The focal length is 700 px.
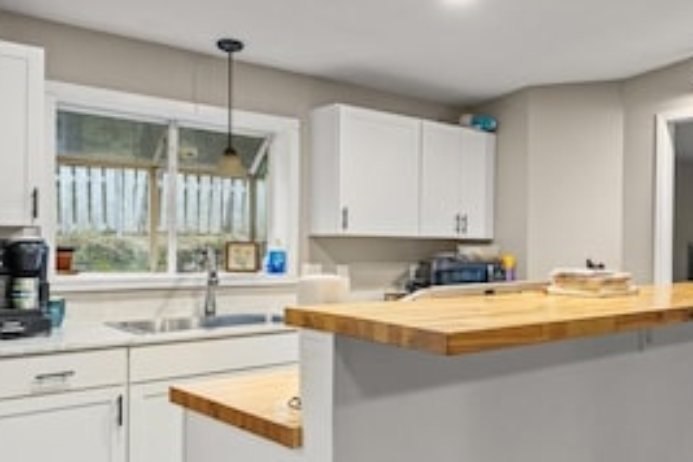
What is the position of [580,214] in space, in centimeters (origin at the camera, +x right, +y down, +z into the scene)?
(163, -12, 460)

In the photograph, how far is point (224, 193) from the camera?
4533 millimetres

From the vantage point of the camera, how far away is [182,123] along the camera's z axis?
170 inches

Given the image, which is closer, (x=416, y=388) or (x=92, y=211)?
(x=416, y=388)

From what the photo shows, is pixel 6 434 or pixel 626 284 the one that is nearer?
pixel 626 284

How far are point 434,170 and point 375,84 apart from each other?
2.28 ft

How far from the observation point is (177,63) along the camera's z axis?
14.0 ft

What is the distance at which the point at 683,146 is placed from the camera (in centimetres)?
537

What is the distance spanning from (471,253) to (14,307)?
111 inches

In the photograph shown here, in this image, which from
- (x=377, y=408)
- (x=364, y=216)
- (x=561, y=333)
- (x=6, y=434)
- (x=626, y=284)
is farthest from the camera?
(x=364, y=216)

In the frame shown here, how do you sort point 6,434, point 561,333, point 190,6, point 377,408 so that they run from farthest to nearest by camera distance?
1. point 190,6
2. point 6,434
3. point 377,408
4. point 561,333

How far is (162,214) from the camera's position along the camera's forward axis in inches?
170

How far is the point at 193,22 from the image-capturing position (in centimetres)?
379

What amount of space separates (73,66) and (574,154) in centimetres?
296

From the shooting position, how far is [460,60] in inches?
168

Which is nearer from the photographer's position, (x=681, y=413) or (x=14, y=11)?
(x=681, y=413)

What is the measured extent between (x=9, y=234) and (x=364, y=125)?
1942 mm

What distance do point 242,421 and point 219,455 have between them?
0.61 ft

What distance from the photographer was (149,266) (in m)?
4.26

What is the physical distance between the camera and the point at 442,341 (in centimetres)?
104

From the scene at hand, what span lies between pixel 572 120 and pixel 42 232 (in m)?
3.16

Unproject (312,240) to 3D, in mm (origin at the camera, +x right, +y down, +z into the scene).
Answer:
(-159, 61, 4690)

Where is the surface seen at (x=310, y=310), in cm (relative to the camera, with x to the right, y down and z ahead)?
(-5, 15, 135)
